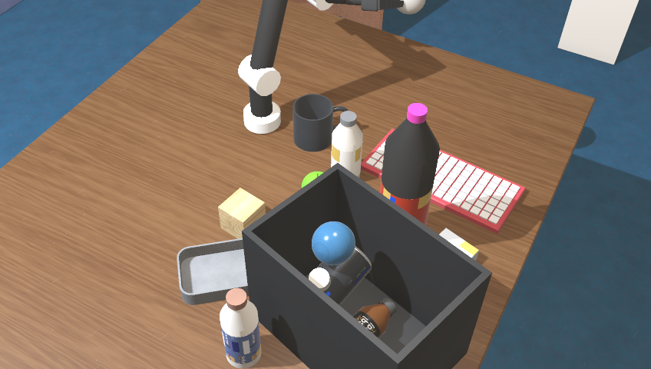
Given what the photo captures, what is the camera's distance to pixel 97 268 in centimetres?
125.2

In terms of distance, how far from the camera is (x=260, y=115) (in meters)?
1.474

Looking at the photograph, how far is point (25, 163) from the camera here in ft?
4.677

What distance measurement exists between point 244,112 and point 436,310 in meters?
0.610

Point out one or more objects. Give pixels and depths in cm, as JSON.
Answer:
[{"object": "bottle", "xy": [411, 164], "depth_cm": 110.9}]

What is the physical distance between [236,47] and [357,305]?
77.4 centimetres

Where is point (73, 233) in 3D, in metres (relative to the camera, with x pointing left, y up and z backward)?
(0.463, -0.089, -1.305)

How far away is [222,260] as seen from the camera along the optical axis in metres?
1.264

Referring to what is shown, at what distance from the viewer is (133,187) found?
138.6cm

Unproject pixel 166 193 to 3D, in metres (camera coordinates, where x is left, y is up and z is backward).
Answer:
(0.308, -0.017, -1.376)

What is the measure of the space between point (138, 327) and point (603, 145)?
70.39 inches

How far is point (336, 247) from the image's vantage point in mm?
1049

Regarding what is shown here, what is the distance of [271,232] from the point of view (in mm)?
1077

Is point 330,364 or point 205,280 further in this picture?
point 205,280

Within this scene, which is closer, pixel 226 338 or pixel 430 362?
pixel 430 362

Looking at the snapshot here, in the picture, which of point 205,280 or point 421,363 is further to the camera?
point 205,280

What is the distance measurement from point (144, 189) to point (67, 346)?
1.149 feet

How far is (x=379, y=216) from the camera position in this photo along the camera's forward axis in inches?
43.51
